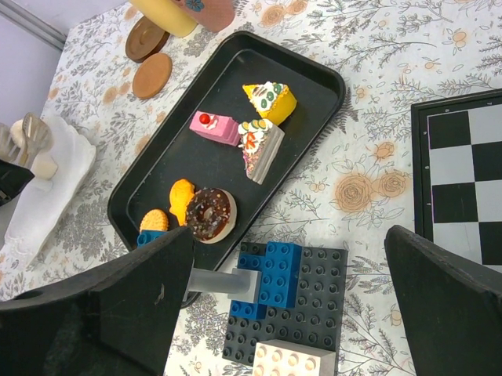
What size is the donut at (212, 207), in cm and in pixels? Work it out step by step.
True size ≈ 6.5 cm
Opposite edges: (211, 189), (211, 243)
Size in pixels = 243 - 189 = 54 px
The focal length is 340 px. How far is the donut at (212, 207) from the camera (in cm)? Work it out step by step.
Depth = focal length × true size / size in pixels = 340 × 6.5 / 54 = 40.9 cm
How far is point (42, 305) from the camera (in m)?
0.06
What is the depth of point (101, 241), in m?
0.53
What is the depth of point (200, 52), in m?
0.56
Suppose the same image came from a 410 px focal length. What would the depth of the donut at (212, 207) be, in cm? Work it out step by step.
Depth = focal length × true size / size in pixels = 410 × 6.5 / 54 = 49.4 cm
